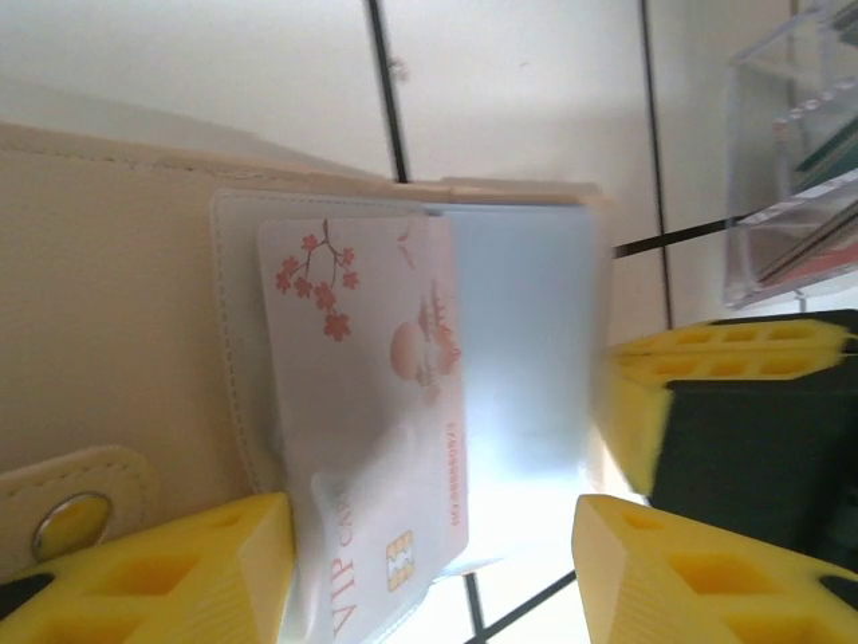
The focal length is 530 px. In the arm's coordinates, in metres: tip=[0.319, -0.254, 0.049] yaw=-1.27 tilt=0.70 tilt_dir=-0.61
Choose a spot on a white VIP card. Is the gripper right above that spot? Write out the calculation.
White VIP card: at (362, 389)
Spot straight below the gripper: (379, 484)
Error right in the picture ~ -0.003 m
Error up in the picture ~ 0.021 m
Picture right, in the arm's axes = (cos(yaw), sin(yaw)) = (cos(-1.27), sin(-1.27)) = (0.296, -0.955)
Picture up, in the arm's axes = (-sin(yaw), cos(yaw)) = (0.955, 0.296)
Move = error right * picture right + error up * picture up = -0.003 * (0.296, -0.955) + 0.021 * (0.955, 0.296) = (0.019, 0.009) m
Goal = tip + move = (0.319, -0.254) + (0.019, 0.009) = (0.338, -0.245) m
Distance to move = sqrt(0.019**2 + 0.009**2) = 0.021 m
Lined up (within 0.02 m)? 0.021 >= 0.02, so no
